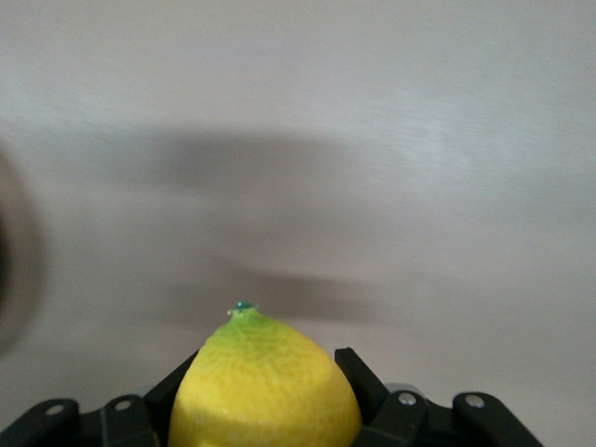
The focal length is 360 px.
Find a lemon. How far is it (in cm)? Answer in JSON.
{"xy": [262, 386], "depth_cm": 10.5}
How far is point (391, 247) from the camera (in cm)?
21.3
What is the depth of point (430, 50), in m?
0.189
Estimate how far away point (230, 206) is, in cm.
21.6
